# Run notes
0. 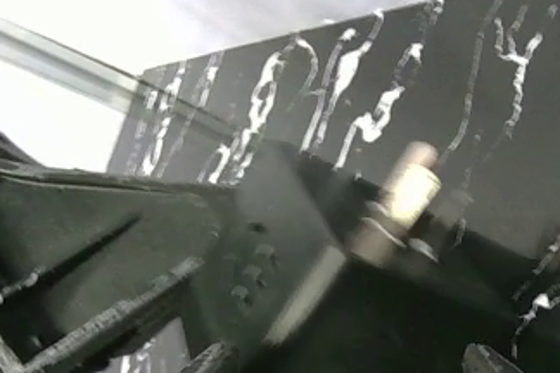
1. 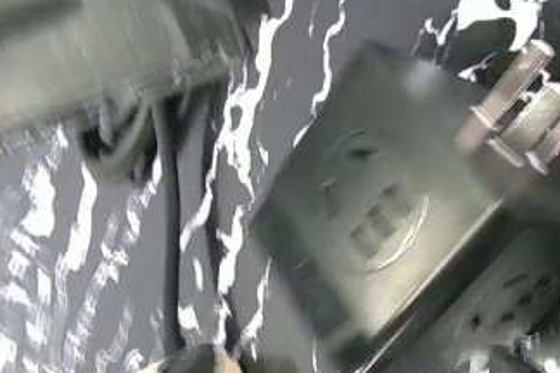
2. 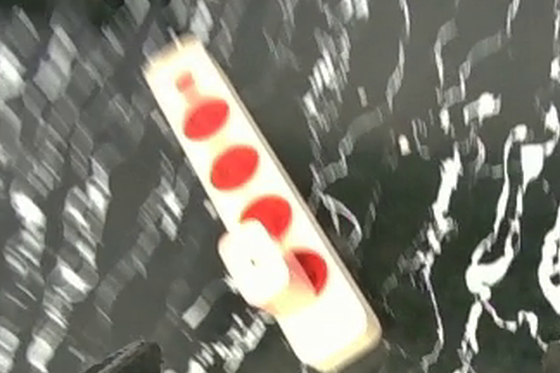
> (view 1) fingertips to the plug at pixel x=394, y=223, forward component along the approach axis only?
1.8 cm
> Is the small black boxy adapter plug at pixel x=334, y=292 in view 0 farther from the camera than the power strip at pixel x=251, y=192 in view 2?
no
